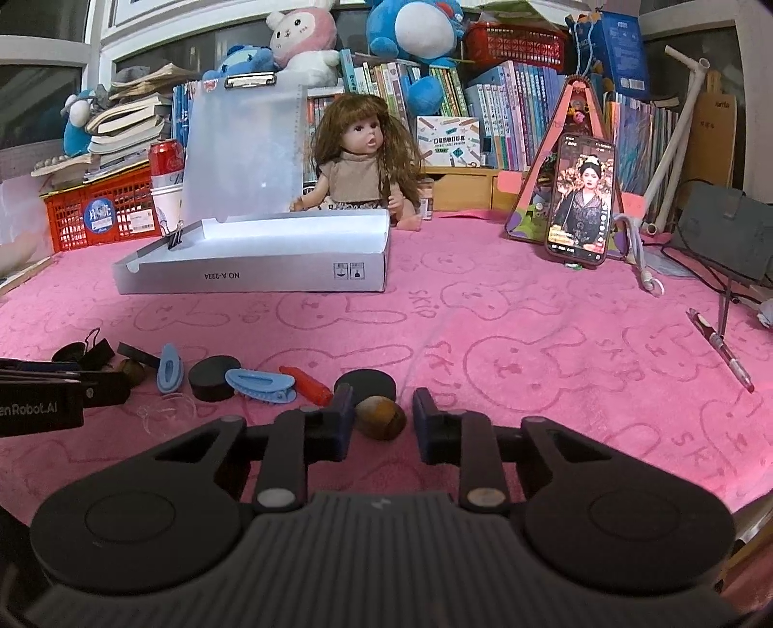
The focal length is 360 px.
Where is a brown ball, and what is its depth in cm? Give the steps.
Position in the image: (382, 419)
Endpoints: (380, 439), (381, 396)
Apparent size = sqrt((381 - 380)^2 + (439 - 396)^2) = 43 px
Physical size ≈ 2.0 cm
Depth = focal length * physical size / apparent size = 360 * 2.0 / 43 = 16.7 cm
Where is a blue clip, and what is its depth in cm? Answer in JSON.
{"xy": [170, 369], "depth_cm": 19.2}
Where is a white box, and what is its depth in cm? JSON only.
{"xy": [304, 256], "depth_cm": 30.6}
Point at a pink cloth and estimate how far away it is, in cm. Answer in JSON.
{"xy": [508, 334], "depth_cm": 24.9}
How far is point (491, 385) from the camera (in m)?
0.20
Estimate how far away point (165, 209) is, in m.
0.54
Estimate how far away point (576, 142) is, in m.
0.38
